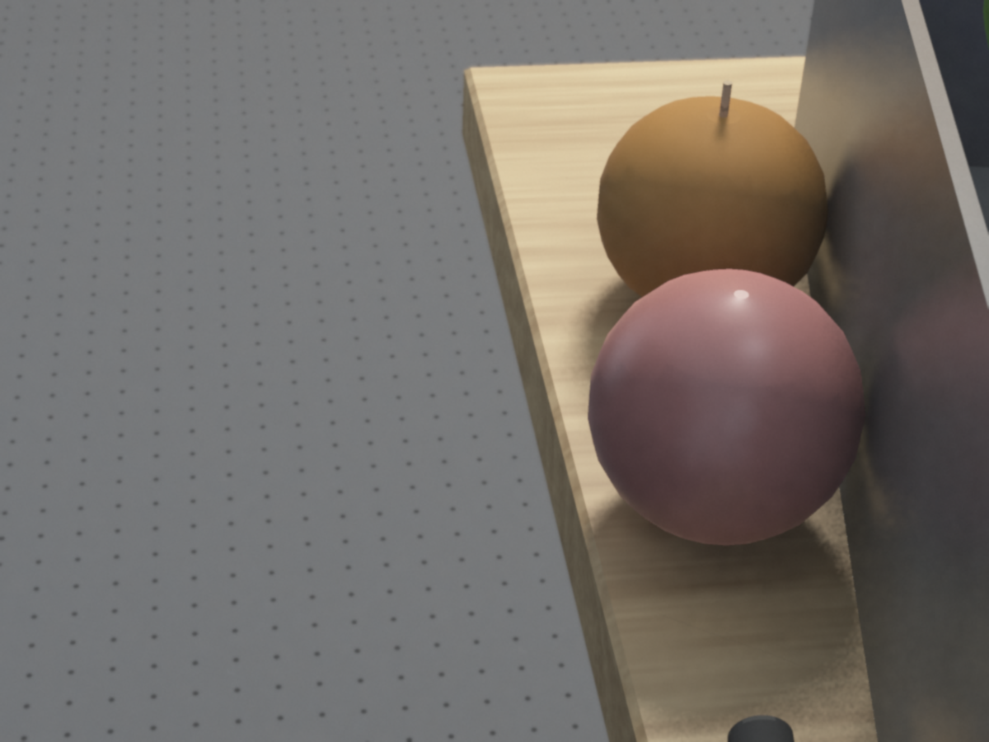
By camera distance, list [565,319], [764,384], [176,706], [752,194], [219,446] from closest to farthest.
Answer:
[764,384], [752,194], [565,319], [176,706], [219,446]

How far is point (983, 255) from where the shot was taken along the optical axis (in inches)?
13.58

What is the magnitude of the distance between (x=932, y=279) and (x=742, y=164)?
0.12m

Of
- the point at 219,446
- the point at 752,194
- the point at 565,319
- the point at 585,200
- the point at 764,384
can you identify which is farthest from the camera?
the point at 219,446

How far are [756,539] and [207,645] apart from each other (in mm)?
986

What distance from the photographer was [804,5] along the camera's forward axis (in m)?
2.25

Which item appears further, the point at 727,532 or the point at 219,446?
the point at 219,446

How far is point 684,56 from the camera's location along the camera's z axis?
2.13m

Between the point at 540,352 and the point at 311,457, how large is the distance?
3.411ft

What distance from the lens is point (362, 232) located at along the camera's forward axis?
1.81 meters

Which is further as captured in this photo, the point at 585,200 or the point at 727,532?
the point at 585,200

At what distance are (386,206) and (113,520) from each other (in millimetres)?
517

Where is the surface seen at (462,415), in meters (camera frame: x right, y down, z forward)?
(-0.028, 0.038, 1.593)

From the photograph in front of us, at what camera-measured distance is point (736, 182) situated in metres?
0.49

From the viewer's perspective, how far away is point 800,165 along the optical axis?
0.50 metres

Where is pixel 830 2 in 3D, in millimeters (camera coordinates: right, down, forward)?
(99, -108, 537)

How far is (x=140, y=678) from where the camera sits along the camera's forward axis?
1.34 metres

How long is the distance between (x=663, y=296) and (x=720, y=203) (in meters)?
0.07

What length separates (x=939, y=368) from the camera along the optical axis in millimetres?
367

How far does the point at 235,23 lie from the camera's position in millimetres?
2155

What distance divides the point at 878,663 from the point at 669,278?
0.13 meters

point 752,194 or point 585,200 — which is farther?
point 585,200

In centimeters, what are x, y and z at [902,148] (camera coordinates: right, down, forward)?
(9.3, -5.1, 41.9)
